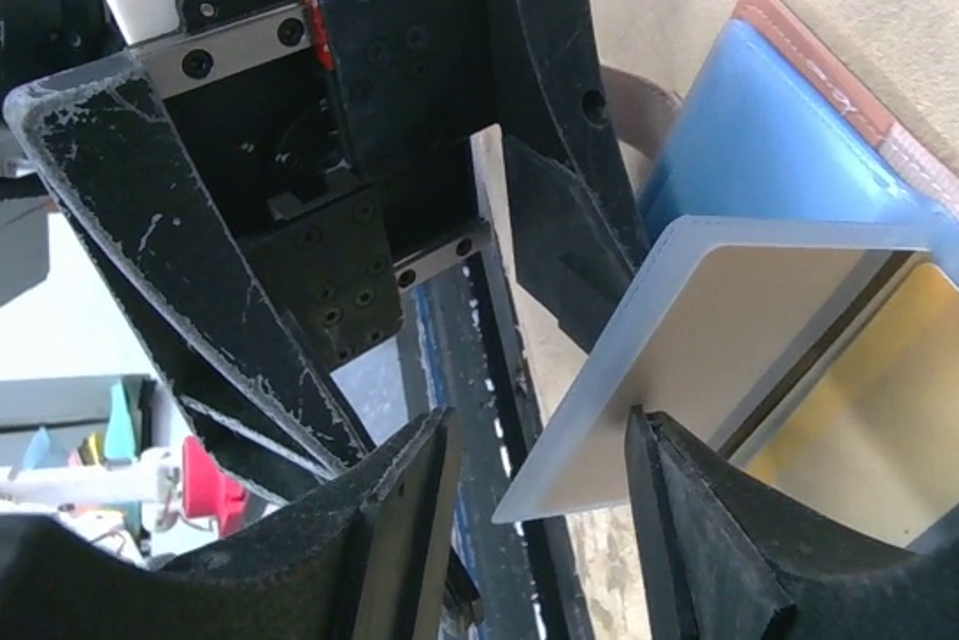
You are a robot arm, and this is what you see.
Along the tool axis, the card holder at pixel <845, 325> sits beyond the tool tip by 23 millimeters.
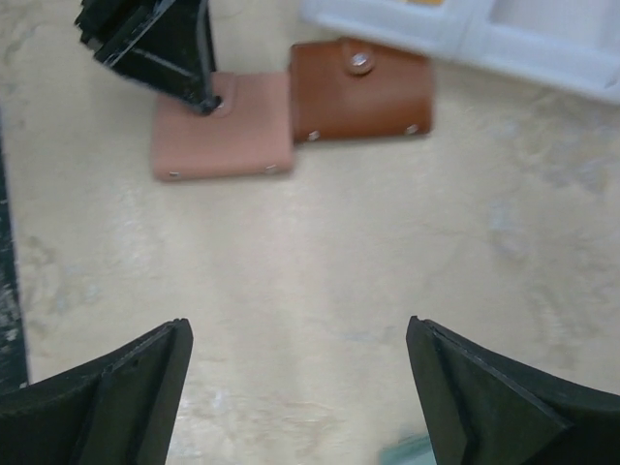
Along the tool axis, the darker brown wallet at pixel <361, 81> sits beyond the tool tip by 225 millimeters.
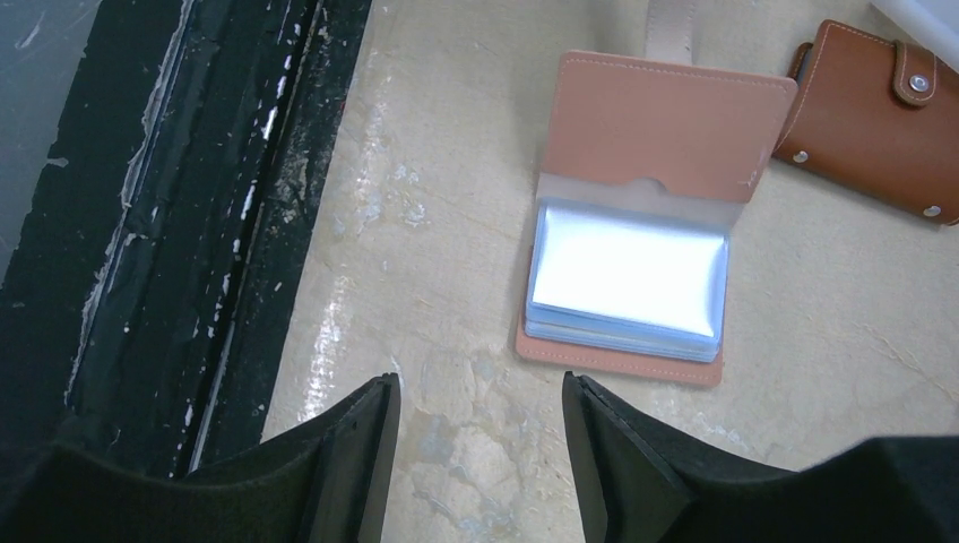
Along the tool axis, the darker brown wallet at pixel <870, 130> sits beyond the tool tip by 147 millimeters.
